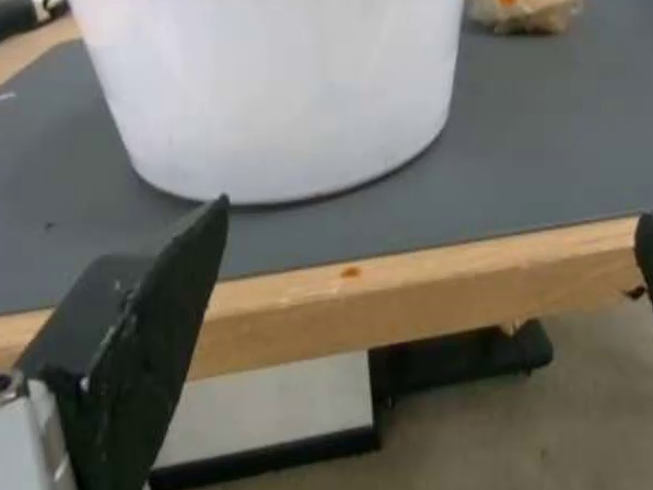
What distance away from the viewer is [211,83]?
23.8cm

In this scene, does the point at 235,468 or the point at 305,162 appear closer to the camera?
the point at 305,162

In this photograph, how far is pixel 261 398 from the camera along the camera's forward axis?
1118 mm

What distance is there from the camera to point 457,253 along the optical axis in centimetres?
22.9

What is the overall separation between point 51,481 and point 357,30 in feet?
0.624

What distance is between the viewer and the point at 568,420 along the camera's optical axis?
1140mm

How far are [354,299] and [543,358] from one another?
1.125 m

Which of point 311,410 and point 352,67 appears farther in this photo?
point 311,410

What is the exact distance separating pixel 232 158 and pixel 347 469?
963mm

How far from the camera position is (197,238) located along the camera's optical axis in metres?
0.118

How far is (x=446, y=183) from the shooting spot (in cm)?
26.6

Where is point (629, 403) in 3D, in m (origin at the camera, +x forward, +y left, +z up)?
(1.147, -0.690, -0.271)

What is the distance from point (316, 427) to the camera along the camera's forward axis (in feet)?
3.769

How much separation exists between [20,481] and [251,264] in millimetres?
169

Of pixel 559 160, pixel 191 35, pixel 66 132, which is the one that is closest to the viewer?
pixel 191 35

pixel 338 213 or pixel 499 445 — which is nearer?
pixel 338 213

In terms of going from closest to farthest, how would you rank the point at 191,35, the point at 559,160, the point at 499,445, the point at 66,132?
the point at 191,35
the point at 559,160
the point at 66,132
the point at 499,445

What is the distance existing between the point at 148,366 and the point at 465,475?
108.8 centimetres

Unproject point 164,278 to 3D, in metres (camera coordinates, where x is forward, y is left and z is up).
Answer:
(0.104, 0.030, -0.005)

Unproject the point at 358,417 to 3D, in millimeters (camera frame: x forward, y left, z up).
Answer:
(1146, -70, -275)

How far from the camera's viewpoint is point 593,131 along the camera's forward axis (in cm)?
28.9

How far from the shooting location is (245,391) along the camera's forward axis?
111.3 centimetres

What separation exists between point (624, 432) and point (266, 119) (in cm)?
114.2
